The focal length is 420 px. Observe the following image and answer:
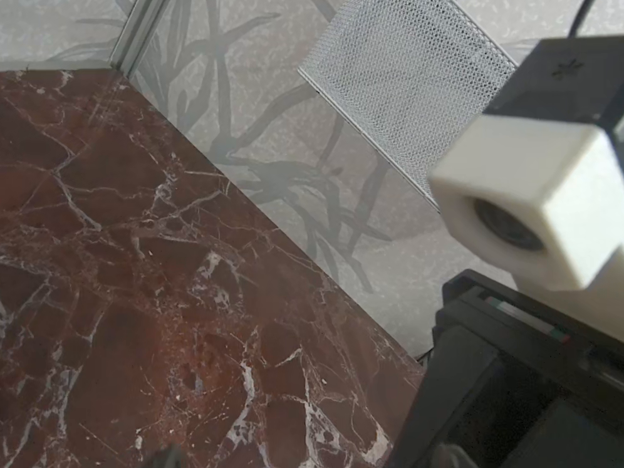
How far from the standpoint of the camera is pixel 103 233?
443 mm

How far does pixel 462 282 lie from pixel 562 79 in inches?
3.64

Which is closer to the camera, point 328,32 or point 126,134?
point 328,32

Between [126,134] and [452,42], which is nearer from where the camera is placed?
[452,42]

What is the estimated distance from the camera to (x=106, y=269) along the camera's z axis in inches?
16.38

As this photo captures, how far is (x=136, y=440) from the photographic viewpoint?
330mm

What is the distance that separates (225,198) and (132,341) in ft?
0.982

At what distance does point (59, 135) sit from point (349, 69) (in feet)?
1.180

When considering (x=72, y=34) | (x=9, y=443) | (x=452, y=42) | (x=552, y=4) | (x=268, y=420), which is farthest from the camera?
(x=72, y=34)

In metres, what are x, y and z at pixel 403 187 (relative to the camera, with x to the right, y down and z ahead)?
(0.149, -0.073, 0.699)

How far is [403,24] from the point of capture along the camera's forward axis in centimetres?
51.2

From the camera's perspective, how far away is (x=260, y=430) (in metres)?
0.412

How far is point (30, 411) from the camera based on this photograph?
0.295m

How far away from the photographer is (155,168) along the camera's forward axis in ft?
1.896

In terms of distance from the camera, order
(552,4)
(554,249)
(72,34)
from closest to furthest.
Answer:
(554,249)
(552,4)
(72,34)

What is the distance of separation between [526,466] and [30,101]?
590 millimetres

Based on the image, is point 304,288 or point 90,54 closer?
point 304,288

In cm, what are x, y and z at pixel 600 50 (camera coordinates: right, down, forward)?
(6.2, -3.7, 9.1)

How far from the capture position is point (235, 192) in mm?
674

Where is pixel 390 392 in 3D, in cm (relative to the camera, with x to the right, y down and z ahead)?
(10.9, 20.8, 59.7)

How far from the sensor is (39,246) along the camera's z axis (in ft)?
1.256

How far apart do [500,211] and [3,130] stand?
52.1 centimetres

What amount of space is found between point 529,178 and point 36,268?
40.5 cm
